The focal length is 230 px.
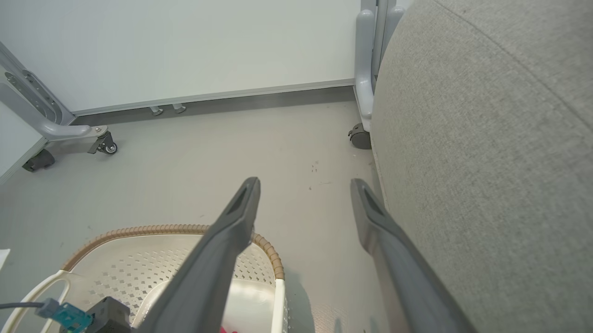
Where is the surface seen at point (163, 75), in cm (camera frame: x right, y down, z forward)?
(-37.2, -25.4, 63.1)

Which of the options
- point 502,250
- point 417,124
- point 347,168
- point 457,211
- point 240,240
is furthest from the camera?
point 347,168

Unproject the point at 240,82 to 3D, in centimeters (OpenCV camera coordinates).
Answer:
(-15.4, -23.4, 63.6)

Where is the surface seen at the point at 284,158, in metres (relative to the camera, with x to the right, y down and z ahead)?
(-0.028, -0.016, 0.557)

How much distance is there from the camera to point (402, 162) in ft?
0.746

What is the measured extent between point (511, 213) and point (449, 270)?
0.199 feet

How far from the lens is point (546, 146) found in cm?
10.2

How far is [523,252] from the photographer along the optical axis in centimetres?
10.0

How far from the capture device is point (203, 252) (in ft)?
0.234

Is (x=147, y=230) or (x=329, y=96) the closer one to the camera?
(x=147, y=230)

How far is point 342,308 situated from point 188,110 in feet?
2.432

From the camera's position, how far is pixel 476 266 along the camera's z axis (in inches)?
4.86

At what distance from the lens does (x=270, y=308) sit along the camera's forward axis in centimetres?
34.6

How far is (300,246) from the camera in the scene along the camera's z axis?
41.0 cm

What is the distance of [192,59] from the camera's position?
1.950 feet

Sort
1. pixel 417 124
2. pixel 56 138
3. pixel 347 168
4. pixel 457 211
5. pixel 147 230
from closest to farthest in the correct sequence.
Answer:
pixel 457 211 < pixel 417 124 < pixel 147 230 < pixel 347 168 < pixel 56 138

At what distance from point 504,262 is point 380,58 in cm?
55.7

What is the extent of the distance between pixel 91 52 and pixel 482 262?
878mm

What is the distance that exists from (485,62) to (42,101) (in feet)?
3.475

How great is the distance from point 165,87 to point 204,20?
0.241 meters

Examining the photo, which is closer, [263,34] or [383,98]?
[383,98]

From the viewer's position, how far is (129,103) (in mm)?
706

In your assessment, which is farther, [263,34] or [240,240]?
[263,34]
